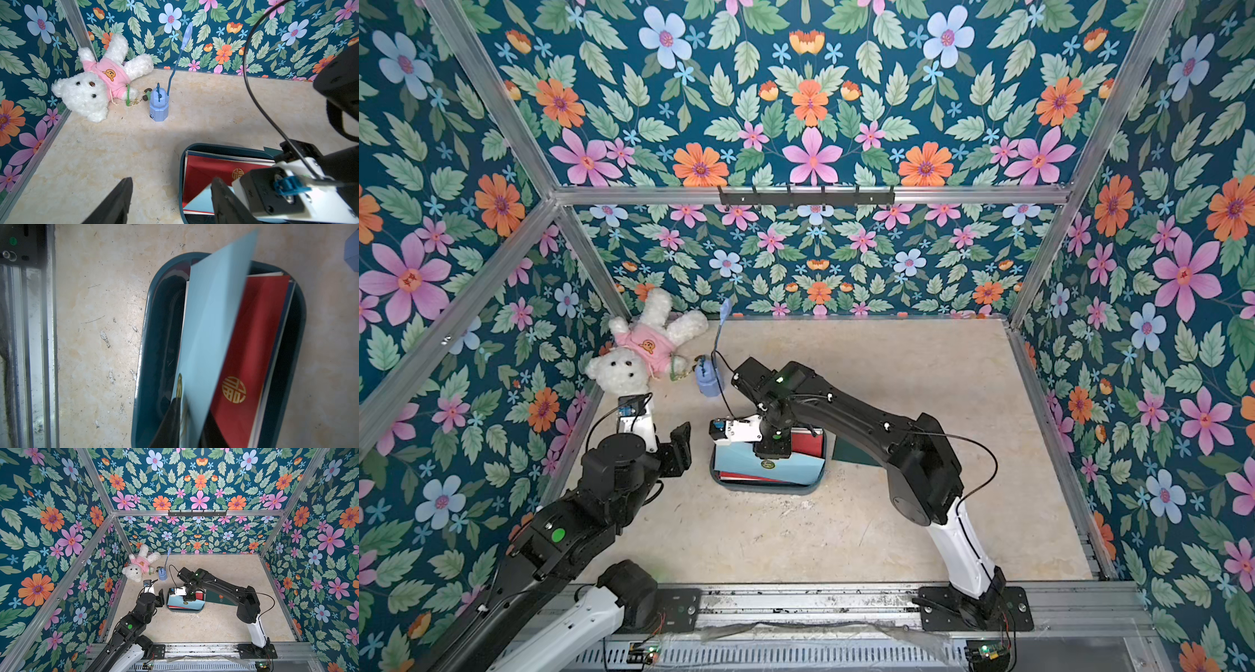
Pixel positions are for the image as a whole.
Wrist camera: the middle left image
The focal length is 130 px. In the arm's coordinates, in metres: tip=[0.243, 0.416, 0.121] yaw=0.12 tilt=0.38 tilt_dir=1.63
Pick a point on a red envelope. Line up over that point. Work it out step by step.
Red envelope: at (256, 340)
Where the gripper would land: (182, 360)
Error right in the image ≈ 0.063 m
Error up in the image ≈ 0.044 m
Image right, in the arm's axes = (cos(yaw), sin(yaw)) = (cos(0.12), sin(0.12)) = (0.993, 0.120)
Image up, in the arm's axes = (-sin(yaw), cos(yaw)) = (-0.120, 0.993)
Move = error right × image right + error up × image up = 0.063 × (0.993, 0.120) + 0.044 × (-0.120, 0.993) = (0.057, 0.051) m
Target = tip + move = (0.243, 0.416) + (0.057, 0.051) = (0.300, 0.467) m
Length of the move = √(0.057² + 0.051²) = 0.076 m
Lined up before the move (within 0.02 m)? 0.076 ≥ 0.02, so no
